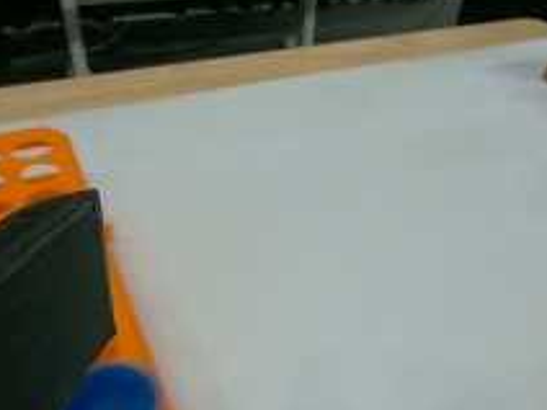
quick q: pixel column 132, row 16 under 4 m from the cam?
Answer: yes
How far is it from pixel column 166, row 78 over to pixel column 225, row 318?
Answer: Just about 29.6 cm.
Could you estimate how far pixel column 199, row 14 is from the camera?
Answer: About 226.0 cm.
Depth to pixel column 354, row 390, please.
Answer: It's about 23.6 cm away.
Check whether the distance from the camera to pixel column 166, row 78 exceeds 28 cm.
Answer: yes
